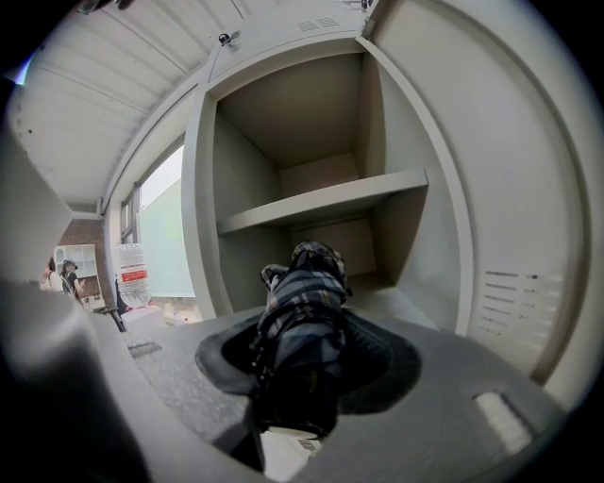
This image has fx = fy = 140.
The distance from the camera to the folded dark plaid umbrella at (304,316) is 8.2 centimeters.
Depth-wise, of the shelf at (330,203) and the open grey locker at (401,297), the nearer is the shelf.
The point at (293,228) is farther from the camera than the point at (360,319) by 46.2 centimeters.
